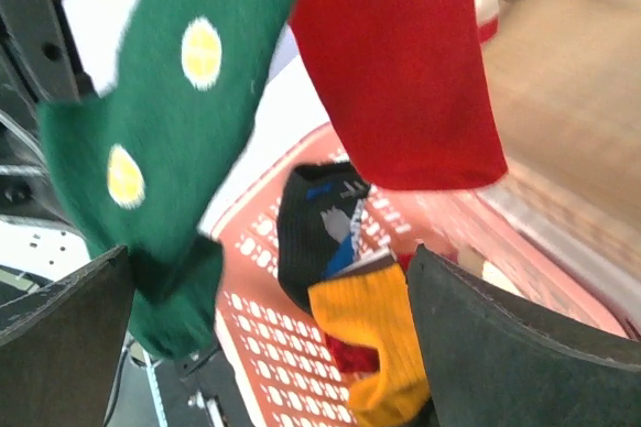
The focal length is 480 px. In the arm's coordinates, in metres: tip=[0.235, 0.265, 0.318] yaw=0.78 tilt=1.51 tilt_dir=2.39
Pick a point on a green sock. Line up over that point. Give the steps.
Green sock: pixel (170, 135)
Going straight down, the gripper lands at: (515, 414)
Gap right in the picture ≈ -0.007 m
Gap up in the picture ≈ 0.024 m
Picture right, in the arm's axes = (cos(yaw), sin(yaw)) = (cos(0.78), sin(0.78)) = (0.711, 0.703)
Picture up, in the arm's axes = (-sin(yaw), cos(yaw)) = (-0.703, 0.711)
Move = gap right × picture right + gap up × picture up = -0.007 × (0.711, 0.703) + 0.024 × (-0.703, 0.711) = (-0.022, 0.012) m
Target = tip + move = (0.235, 0.265) + (-0.022, 0.012) = (0.213, 0.277) m
Distance to move = √((-0.022)² + 0.012²) = 0.025 m
Lined up before the move (within 0.02 m)? 0.025 ≥ 0.02, so no
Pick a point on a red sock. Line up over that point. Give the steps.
Red sock: pixel (401, 69)
Going straight down, the gripper lands at: (515, 414)
Gap right in the picture ≈ 0.046 m, ignoring height (the point only appears left of the landing spot because of the viewpoint)
Gap up in the picture ≈ 0.083 m
Picture right, in the arm's axes = (cos(yaw), sin(yaw)) = (cos(0.78), sin(0.78)) = (0.711, 0.703)
Picture up, in the arm's axes = (-sin(yaw), cos(yaw)) = (-0.703, 0.711)
Move = gap right × picture right + gap up × picture up = 0.046 × (0.711, 0.703) + 0.083 × (-0.703, 0.711) = (-0.026, 0.091) m
Target = tip + move = (0.235, 0.265) + (-0.026, 0.091) = (0.209, 0.356) m
Distance to move = √((-0.026)² + 0.091²) = 0.095 m
Lined up before the move (within 0.02 m)? 0.095 ≥ 0.02, so no
